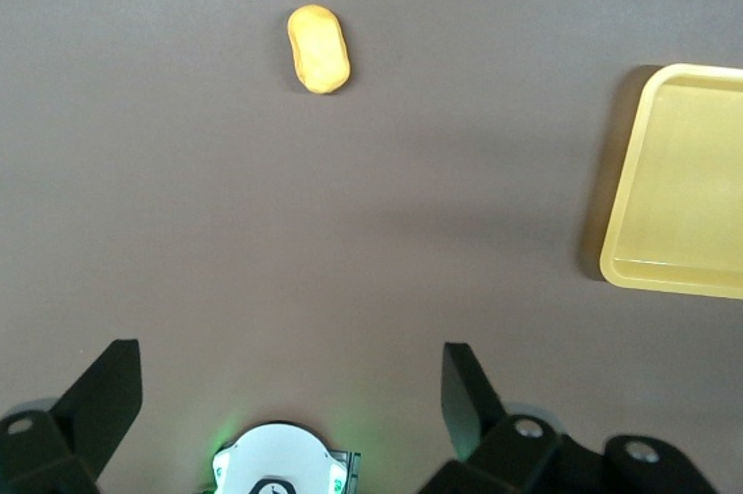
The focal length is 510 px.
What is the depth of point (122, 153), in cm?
61.7
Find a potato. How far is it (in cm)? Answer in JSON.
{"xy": [320, 49], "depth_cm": 52.4}
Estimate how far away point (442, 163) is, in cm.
59.9
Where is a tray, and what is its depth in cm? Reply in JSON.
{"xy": [676, 185], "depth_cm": 58.5}
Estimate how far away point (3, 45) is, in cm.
59.1
